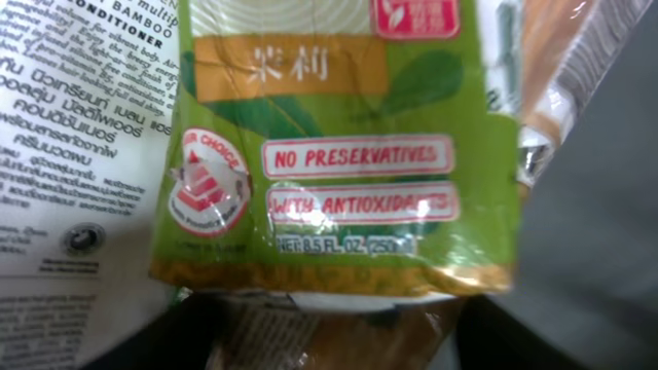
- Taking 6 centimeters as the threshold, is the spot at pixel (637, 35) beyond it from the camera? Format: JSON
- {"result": true}
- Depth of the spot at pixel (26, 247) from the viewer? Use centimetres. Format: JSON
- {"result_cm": 6.5}
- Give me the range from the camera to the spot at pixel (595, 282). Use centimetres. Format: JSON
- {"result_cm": 11.3}
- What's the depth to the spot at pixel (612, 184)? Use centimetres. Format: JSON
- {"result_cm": 10.8}
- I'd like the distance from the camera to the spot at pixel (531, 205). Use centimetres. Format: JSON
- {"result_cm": 11.2}
